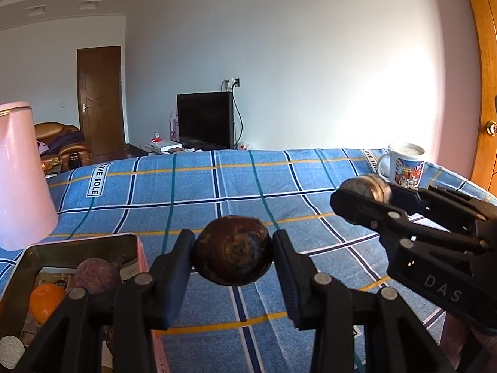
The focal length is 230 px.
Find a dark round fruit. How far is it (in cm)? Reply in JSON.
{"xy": [232, 250], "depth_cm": 10.4}
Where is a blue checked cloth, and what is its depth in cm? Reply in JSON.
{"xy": [277, 191], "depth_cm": 41.0}
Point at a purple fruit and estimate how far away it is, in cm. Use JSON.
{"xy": [97, 275], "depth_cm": 15.7}
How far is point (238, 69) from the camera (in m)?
1.666
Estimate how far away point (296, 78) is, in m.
1.331
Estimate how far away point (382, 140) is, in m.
1.035
